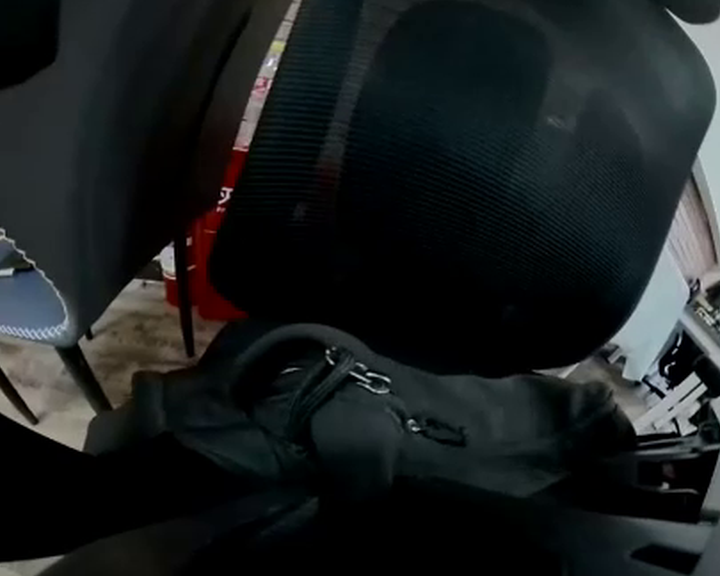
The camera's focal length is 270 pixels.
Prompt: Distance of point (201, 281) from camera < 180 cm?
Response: Yes

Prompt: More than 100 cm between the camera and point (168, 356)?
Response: No

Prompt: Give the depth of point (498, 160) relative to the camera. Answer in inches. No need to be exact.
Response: 8 in or so.

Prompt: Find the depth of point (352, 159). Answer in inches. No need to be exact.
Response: Somewhere near 7 in.

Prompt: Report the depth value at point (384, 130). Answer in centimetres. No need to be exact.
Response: 18 cm, roughly.

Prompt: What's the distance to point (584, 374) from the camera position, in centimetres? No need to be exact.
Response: Close to 134 cm.

